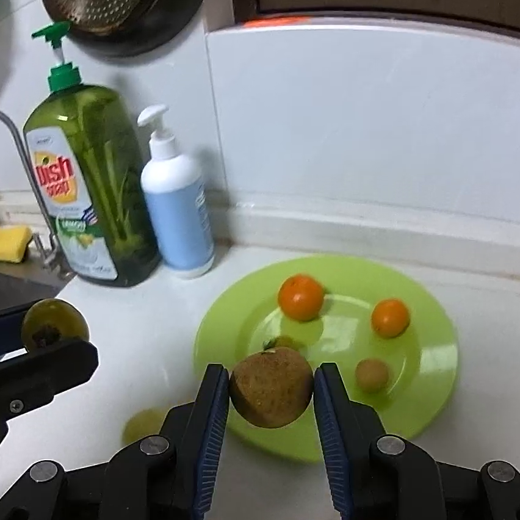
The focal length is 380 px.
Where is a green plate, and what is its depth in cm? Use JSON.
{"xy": [243, 317], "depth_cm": 34.1}
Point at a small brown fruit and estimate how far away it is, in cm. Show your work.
Position in the image: (270, 388)
Opposite edges: (261, 352), (284, 425)
Size in the image = √((284 - 261)² + (425 - 352)²) = 77 px
Actual size ≈ 2.5 cm
Distance = focal length × actual size / size in the image = 380 × 2.5 / 77 = 12.3 cm
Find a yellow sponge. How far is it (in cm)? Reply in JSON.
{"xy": [9, 240], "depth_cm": 50.9}
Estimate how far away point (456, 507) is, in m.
0.06
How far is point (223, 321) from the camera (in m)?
0.33
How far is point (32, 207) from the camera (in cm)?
55.0
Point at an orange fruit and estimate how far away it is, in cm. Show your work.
Position in the image: (301, 295)
Opposite edges: (279, 288), (322, 306)
Size in the image = √((322 - 279)² + (306 - 288)²) = 47 px
Actual size ≈ 4.0 cm
Distance = focal length × actual size / size in the image = 380 × 4.0 / 47 = 32.3 cm
